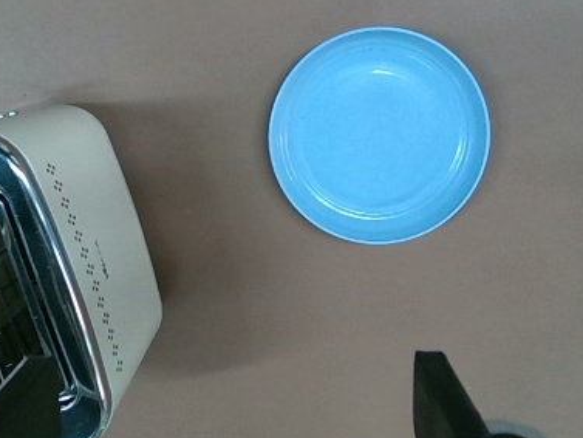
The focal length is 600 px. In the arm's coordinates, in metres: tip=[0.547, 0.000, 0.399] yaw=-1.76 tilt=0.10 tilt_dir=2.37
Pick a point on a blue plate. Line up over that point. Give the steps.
Blue plate: at (378, 118)
Going straight down, the gripper lands at: (291, 133)
Offset right in the image ≈ 0.080 m
Offset up in the image ≈ 0.011 m
Image right, in the arm's axes = (cos(yaw), sin(yaw)) = (cos(-1.76), sin(-1.76)) = (-0.188, -0.982)
Image up, in the arm's axes = (-sin(yaw), cos(yaw)) = (0.982, -0.188)
Move = offset right · image right + offset up · image up = 0.080 · (-0.188, -0.982) + 0.011 · (0.982, -0.188) = (-0.004, -0.081) m
New position = tip + move = (0.547, 0.000) + (-0.004, -0.081) = (0.543, -0.081) m
Length of the move = √((-0.004)² + (-0.081)²) = 0.081 m
Already lined up (within 0.02 m)? 0.081 ≥ 0.02, so no
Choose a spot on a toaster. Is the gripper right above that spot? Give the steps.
Toaster: at (17, 194)
Going straight down, the gripper lands at: (291, 133)
Offset right in the image ≈ -0.177 m
Offset up in the image ≈ -0.011 m
Image right, in the arm's axes = (cos(yaw), sin(yaw)) = (cos(-1.76), sin(-1.76)) = (-0.188, -0.982)
Image up, in the arm's axes = (-sin(yaw), cos(yaw)) = (0.982, -0.188)
Move = offset right · image right + offset up · image up = -0.177 · (-0.188, -0.982) + (-0.011) · (0.982, -0.188) = (0.022, 0.176) m
New position = tip + move = (0.547, 0.000) + (0.022, 0.176) = (0.569, 0.176) m
Length of the move = √(0.022² + 0.176²) = 0.177 m
Lined up (within 0.02 m)? 0.177 ≥ 0.02, so no
